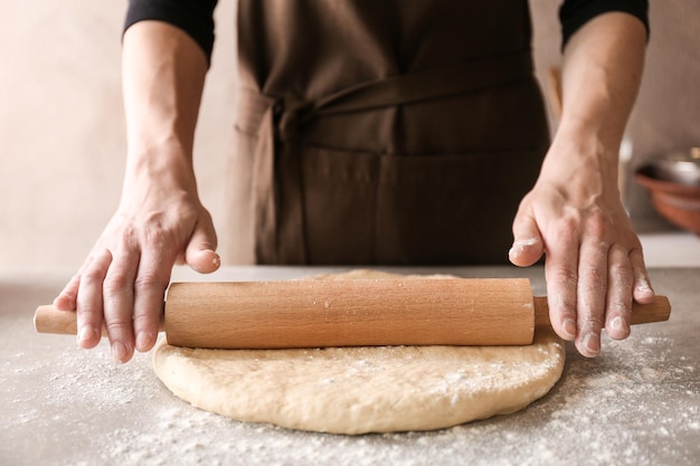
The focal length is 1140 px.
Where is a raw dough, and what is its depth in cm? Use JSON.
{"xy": [361, 381], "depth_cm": 72.3}
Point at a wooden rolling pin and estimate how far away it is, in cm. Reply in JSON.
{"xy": [348, 314], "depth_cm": 76.4}
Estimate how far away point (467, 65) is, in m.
1.013
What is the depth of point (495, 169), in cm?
104.3
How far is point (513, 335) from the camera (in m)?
0.770
